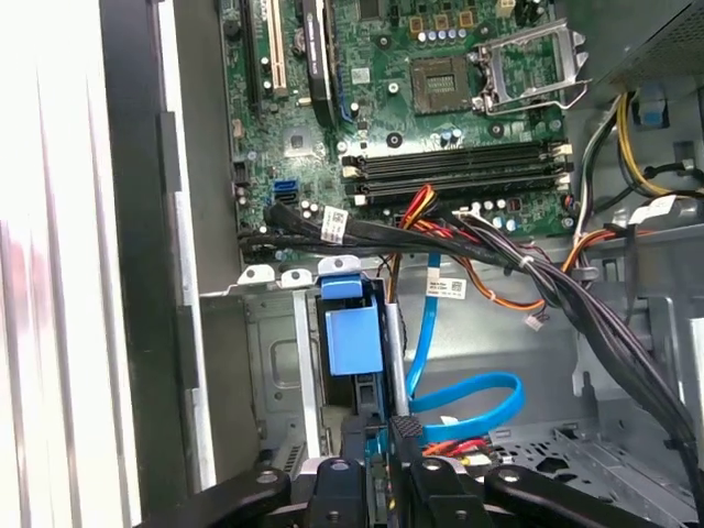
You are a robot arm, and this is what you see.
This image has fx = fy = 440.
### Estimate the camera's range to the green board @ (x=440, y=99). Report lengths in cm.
Somewhere near 31.9 cm.

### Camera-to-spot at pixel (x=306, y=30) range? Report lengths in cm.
It's about 25.6 cm away.

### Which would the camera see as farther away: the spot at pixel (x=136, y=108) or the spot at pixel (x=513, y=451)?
The spot at pixel (x=513, y=451) is more distant.

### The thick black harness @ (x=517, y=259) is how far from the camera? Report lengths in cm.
The depth is 25.0 cm.

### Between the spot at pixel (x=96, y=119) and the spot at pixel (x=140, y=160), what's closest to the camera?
The spot at pixel (x=140, y=160) is closer.

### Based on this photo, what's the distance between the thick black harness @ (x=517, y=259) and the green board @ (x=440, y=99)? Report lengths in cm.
Around 14.0 cm, point to point.

